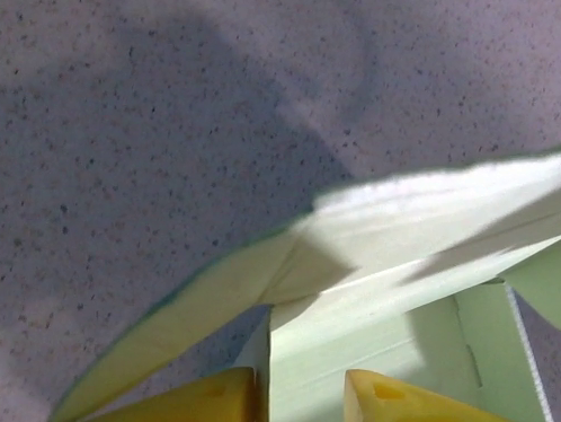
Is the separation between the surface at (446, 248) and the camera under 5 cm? Nope
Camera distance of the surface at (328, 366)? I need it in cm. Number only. 22.8
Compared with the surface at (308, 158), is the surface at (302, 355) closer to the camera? Yep
